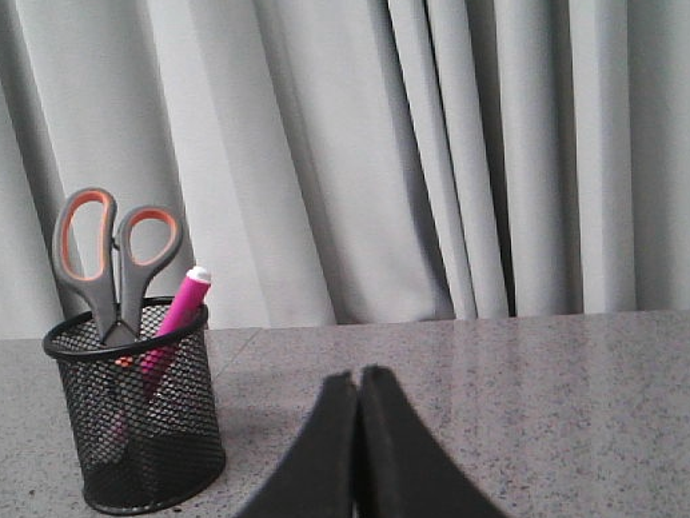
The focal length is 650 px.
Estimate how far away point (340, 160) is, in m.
0.619
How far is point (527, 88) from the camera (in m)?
0.554
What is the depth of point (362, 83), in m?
0.585
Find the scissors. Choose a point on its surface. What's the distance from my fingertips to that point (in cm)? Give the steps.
Where the fingertips would meet: pixel (365, 420), depth ≈ 11.7 cm
Scissors: pixel (118, 323), depth ≈ 39.7 cm
Ahead = object depth - fingertip depth = 39.7 - 11.7 = 28.0 cm
Right of the fingertips ≈ -14.8 cm
Down from the fingertips ≈ 1.7 cm
Straight-line distance = sqrt(ahead^2 + right^2 + down^2) = sqrt(28.0^2 + (-14.8)^2 + 1.7^2) = 31.7 cm
